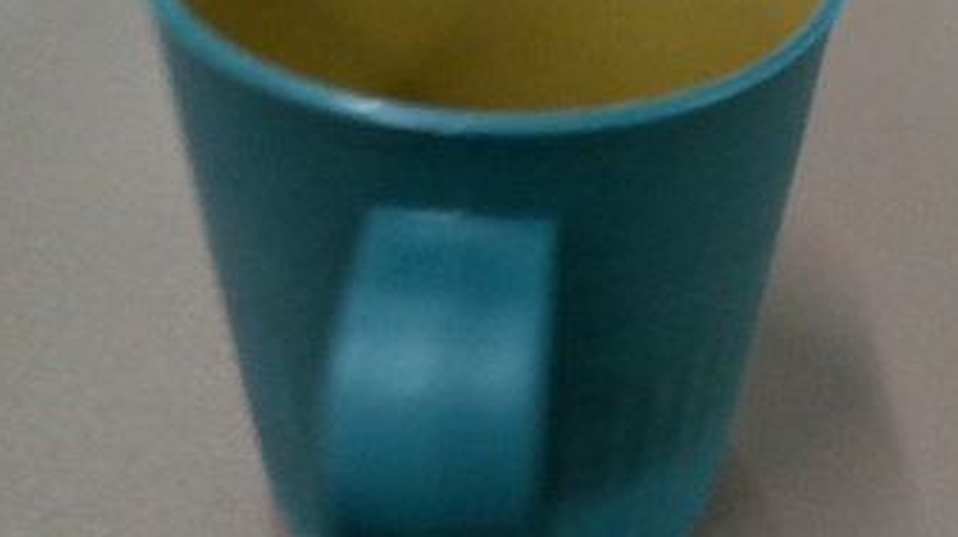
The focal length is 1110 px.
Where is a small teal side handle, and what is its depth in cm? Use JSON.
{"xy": [439, 362], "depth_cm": 9.5}
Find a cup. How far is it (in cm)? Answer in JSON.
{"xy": [496, 44], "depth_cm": 17.3}
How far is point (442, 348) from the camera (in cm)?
9.5
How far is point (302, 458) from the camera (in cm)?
13.9
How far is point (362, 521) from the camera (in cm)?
9.5
